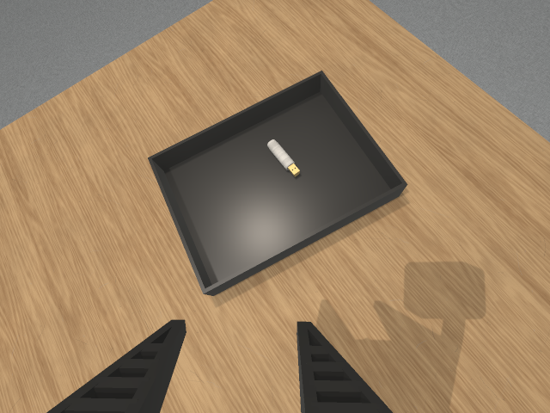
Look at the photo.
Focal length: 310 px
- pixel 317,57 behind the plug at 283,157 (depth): 6.0 centimetres.
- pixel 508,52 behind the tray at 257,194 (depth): 104.2 centimetres.
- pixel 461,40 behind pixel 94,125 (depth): 102.9 centimetres.
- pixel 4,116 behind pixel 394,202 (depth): 127.1 centimetres.
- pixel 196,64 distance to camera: 43.0 centimetres.
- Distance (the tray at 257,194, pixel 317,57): 20.6 centimetres.
